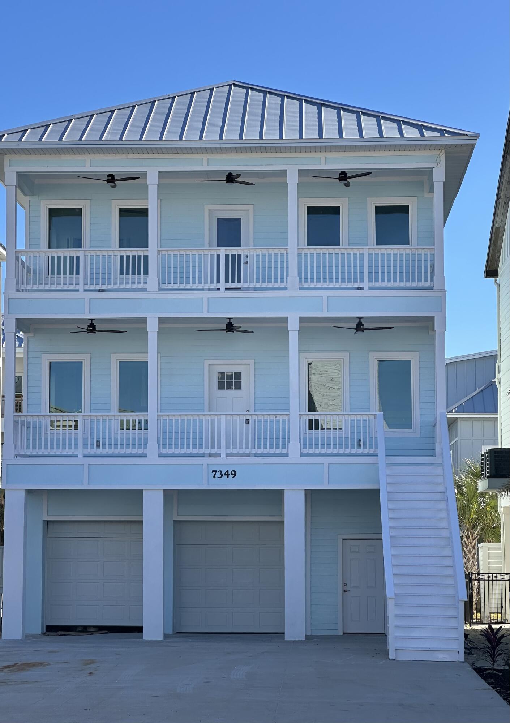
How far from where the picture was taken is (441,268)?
1955 cm

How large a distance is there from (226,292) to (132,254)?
210 centimetres

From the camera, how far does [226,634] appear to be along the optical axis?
20734 mm

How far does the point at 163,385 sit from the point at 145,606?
16.0ft

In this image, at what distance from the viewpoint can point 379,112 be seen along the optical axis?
21172 millimetres

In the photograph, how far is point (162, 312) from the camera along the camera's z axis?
19.7 m

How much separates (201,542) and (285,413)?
159 inches

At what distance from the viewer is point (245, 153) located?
19750 mm

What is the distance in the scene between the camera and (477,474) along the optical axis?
1244 inches

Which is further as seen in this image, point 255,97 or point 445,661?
point 255,97

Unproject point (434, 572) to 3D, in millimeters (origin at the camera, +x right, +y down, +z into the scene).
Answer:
(3056, 3594, 16641)

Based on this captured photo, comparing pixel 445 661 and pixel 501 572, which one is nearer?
pixel 445 661

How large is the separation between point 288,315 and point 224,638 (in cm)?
665

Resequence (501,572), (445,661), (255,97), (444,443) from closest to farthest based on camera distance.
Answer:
(445,661) < (444,443) < (255,97) < (501,572)

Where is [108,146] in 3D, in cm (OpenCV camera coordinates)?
(-291, -425, 1939)

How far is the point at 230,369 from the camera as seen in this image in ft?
70.0

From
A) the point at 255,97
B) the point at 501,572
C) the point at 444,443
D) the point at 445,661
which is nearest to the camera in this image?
the point at 445,661

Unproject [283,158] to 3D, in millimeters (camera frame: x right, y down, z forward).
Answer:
(575, -4088, 19703)

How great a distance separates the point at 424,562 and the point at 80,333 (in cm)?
908

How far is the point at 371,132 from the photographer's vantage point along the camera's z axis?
65.5 ft

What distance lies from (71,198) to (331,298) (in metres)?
6.39

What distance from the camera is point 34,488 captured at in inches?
764
